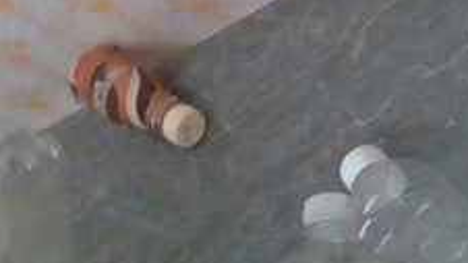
1. the brown bottle how wide
I need it in centimetres. Round it. Tell me briefly.
Side to side, the width of the brown bottle is about 5 cm.
2. At what distance from the camera does the brown bottle appear (centimetres)? Round it. Tell me briefly.
In camera coordinates, the brown bottle has a depth of 70 cm.
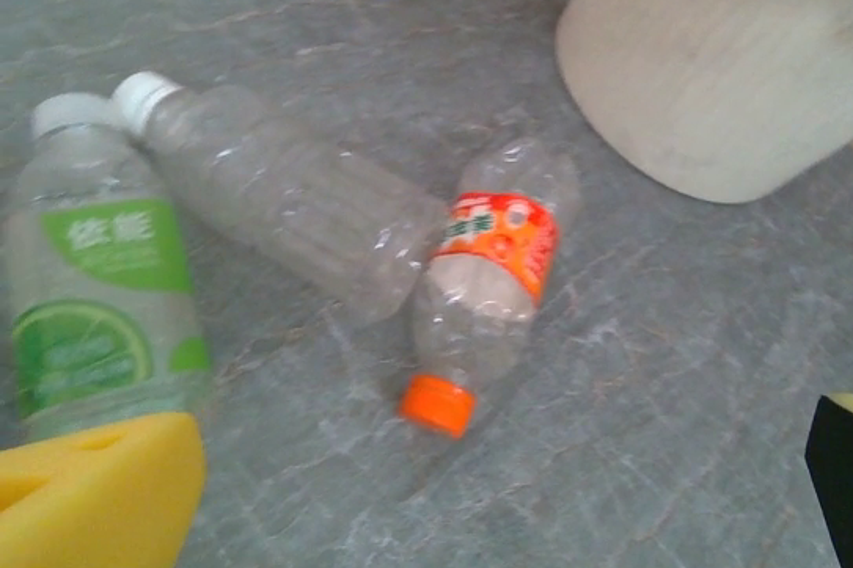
3. the white-capped bottle located at [347, 223] how wide
I need it in centimetres. Round it. Tell me briefly.
Side to side, the width of the white-capped bottle located at [347, 223] is about 6 cm.
4. At what distance from the camera does the orange label appear (centimetres)? Round it. Tell me briefly.
In camera coordinates, the orange label has a depth of 29 cm.
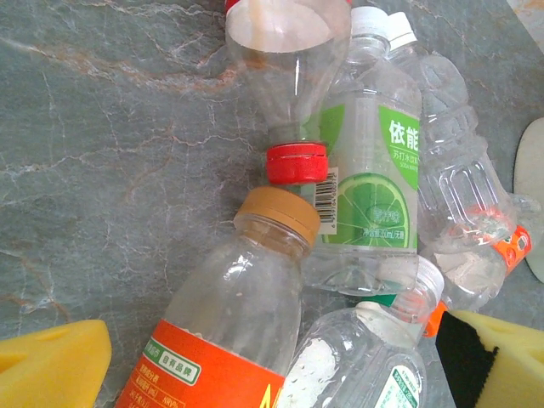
5. the red cap located at [293, 163] how wide
I need it in centimetres. Round it. Tell me briefly.
Side to side, the width of the red cap located at [293, 163] is about 2 cm.
6. At what distance from the camera does the orange-label bottle located at [182, 371] appear (centimetres)? Round it. Tell me briefly.
In camera coordinates, the orange-label bottle located at [182, 371] has a depth of 11 cm.
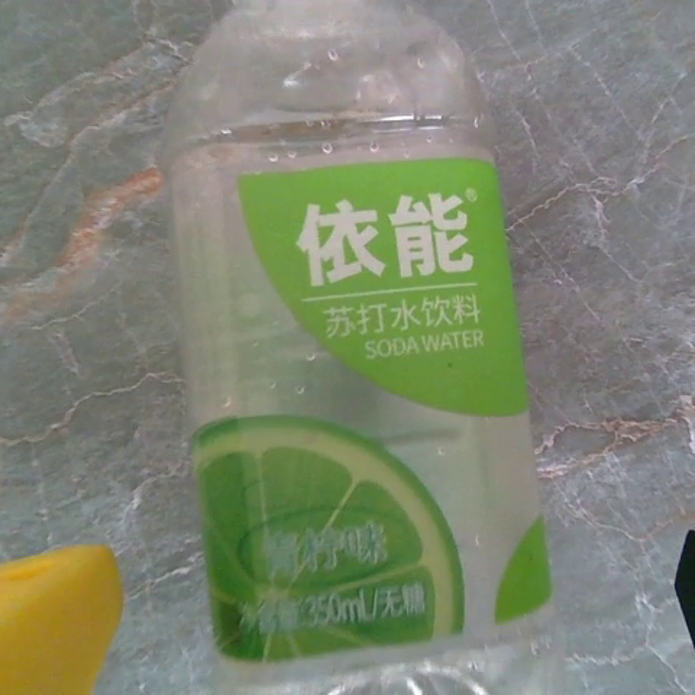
7. the green label located at [385, 257] how wide
I need it in centimetres. Round it. Tell me briefly.
Side to side, the width of the green label located at [385, 257] is about 3 cm.
8. At what distance from the camera does the green label located at [385, 257] appear (centimetres)? Round it. Tell me briefly.
In camera coordinates, the green label located at [385, 257] has a depth of 8 cm.
